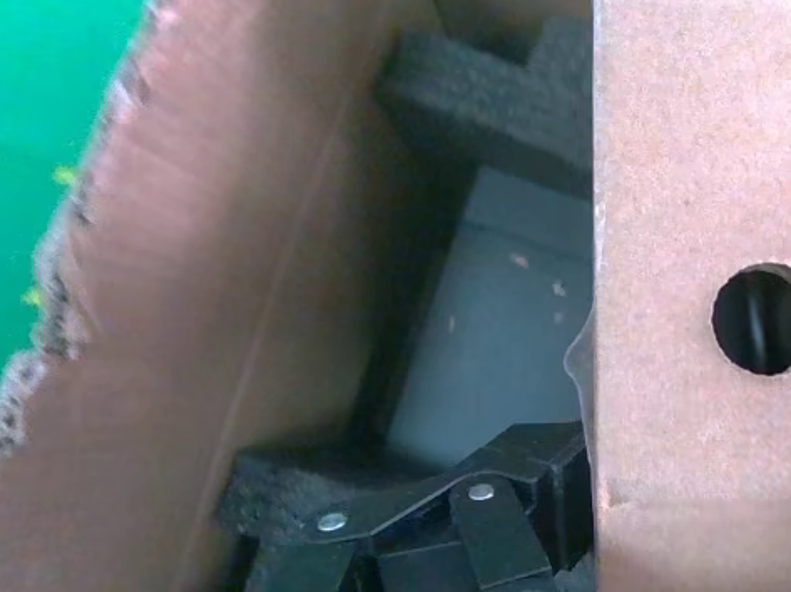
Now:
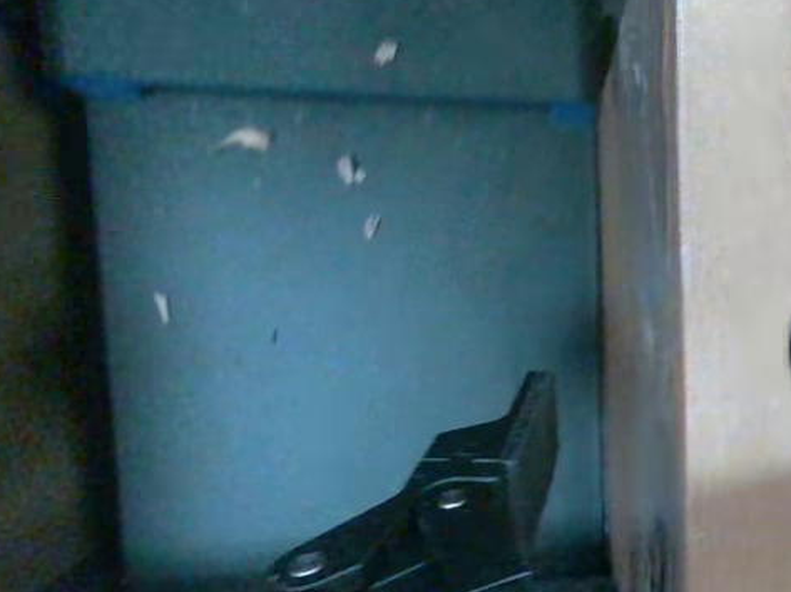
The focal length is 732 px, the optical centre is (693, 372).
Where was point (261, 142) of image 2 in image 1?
[524, 263]
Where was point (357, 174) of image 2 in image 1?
[561, 292]
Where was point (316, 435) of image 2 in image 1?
[495, 408]
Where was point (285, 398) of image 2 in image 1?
[487, 385]
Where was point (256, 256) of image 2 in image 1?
[501, 315]
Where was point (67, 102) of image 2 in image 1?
[452, 226]
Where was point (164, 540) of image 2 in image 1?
[407, 434]
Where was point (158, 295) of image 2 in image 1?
[451, 317]
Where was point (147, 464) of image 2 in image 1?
[415, 395]
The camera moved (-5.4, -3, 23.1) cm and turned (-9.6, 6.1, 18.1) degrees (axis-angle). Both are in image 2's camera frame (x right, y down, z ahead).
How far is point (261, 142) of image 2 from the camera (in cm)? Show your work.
Match in image 1: (524, 263)
Lens distortion: small
With the camera's turn undone = (524, 263) rotated by (9.6, -6.1, -18.1) degrees = (386, 205)
Parallax in x = 386 - 261 = 125 px
Pixels from centre = 386 - 693 = -307 px
Depth = (focal length · move right - pixels from centre · move ahead) / parallax = (732 · (-5.4) - (-307) · 23.1) / 125 = (-3952.8 - (-7091.7)) / 125 = 3138.9 / 125 = 25.1 cm
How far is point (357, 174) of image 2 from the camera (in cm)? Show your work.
Match in image 1: (561, 292)
Lens distortion: small
With the camera's turn undone = (561, 292) rotated by (9.6, -6.1, -18.1) degrees = (435, 223)
Parallax in x = 435 - 357 = 78 px
Pixels from centre = 435 - 693 = -258 px
Depth = (focal length · move right - pixels from centre · move ahead) / parallax = (732 · (-5.4) - (-258) · 23.1) / 78 = (-3952.8 - (-5959.8)) / 78 = 2007 / 78 = 25.7 cm
